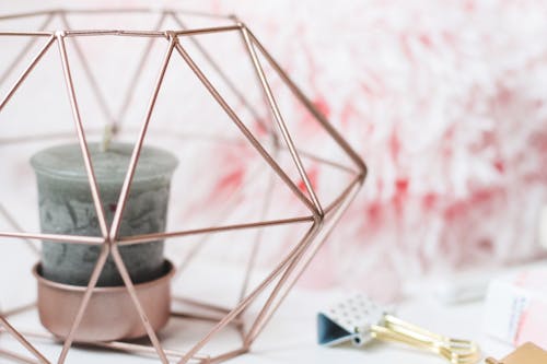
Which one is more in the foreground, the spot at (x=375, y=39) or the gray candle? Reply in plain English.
The gray candle, it seems.
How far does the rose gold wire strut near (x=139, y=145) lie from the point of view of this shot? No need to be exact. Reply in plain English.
That's 35 cm.
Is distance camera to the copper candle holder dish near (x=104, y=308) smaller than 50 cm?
yes
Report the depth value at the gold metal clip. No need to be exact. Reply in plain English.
That's 41 cm.
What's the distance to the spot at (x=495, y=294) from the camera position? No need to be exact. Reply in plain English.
The spot at (x=495, y=294) sits about 42 cm away.
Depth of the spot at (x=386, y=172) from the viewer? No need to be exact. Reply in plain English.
About 48 cm from the camera.
